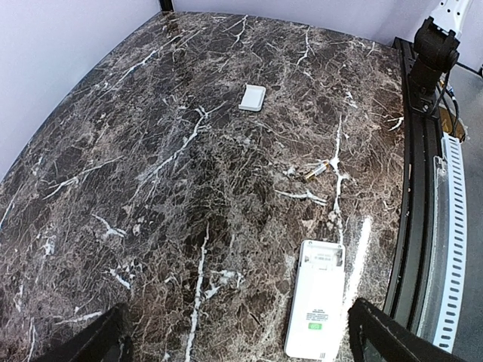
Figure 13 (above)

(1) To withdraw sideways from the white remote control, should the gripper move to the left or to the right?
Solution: left
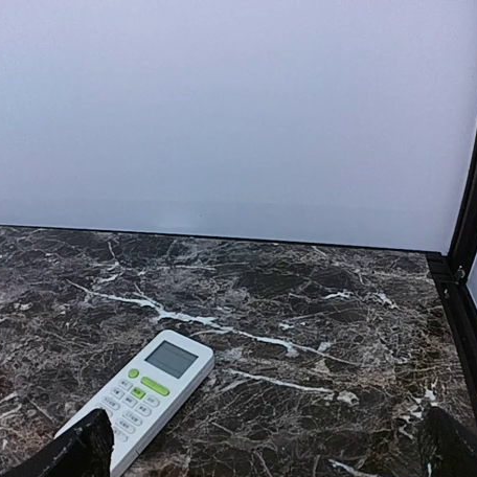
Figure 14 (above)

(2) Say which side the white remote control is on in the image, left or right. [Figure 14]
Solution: left
